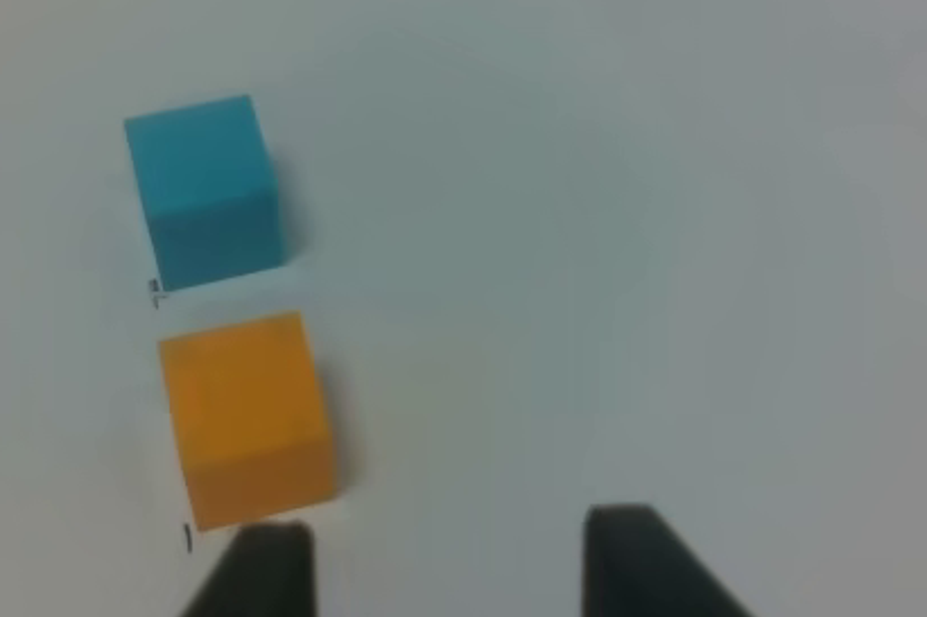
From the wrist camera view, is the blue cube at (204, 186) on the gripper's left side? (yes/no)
yes
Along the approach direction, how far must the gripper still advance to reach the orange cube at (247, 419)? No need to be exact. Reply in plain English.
Around 9 inches forward.
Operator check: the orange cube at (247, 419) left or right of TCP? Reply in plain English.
It's left for the orange cube at (247, 419).
